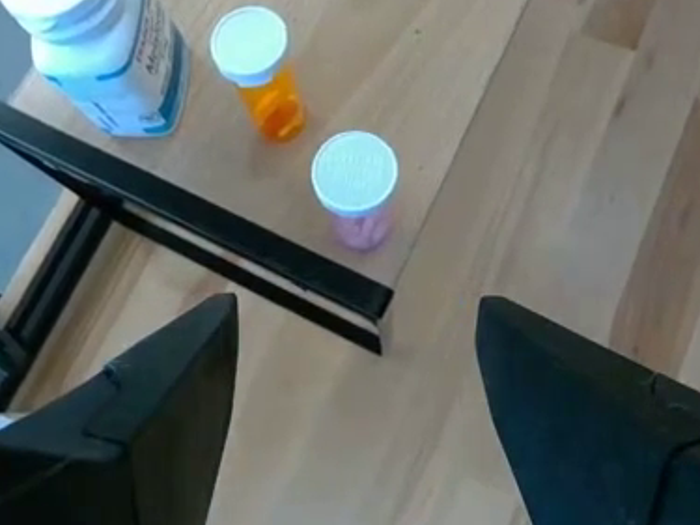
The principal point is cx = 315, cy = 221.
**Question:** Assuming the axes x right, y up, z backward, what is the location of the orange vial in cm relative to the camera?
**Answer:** (-2.2, 6.1, -20.1)

